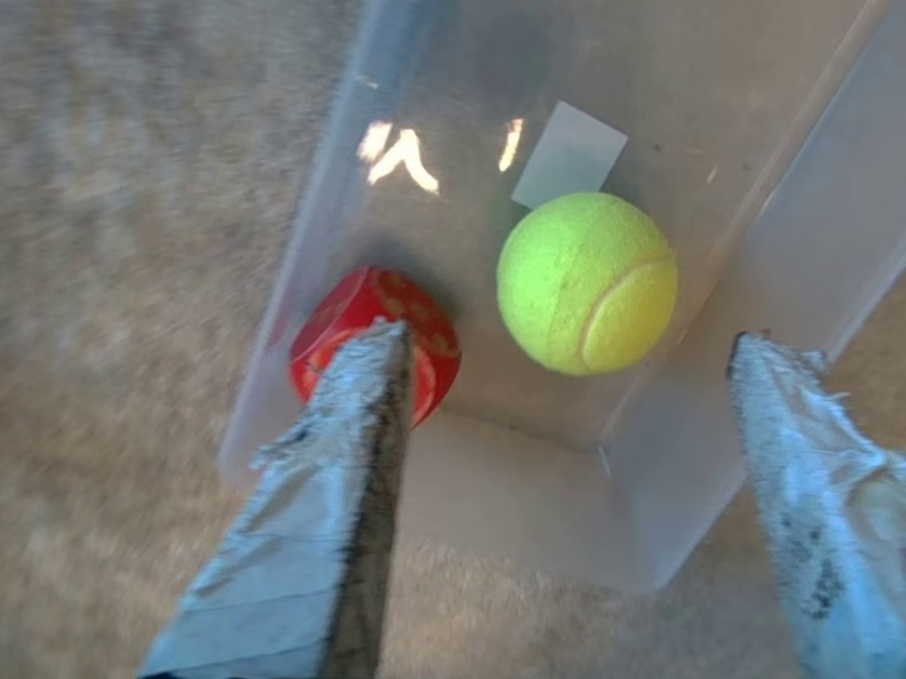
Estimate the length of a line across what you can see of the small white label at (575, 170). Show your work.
Actual span ~ 3.1 cm
Edges: (533, 148), (603, 185)
Span in the image = sqrt((603 - 533)**2 + (185 - 148)**2) = 79 px
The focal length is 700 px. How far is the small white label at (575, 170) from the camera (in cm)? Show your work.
Depth = focal length * actual span / span in the image = 700 * 3.1 / 79 = 27.5 cm
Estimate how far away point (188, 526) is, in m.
0.34
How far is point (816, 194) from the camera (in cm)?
26.3
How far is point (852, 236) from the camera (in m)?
0.24
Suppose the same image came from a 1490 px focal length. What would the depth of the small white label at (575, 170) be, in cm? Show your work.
Depth = focal length * actual span / span in the image = 1490 * 3.1 / 79 = 58.5 cm
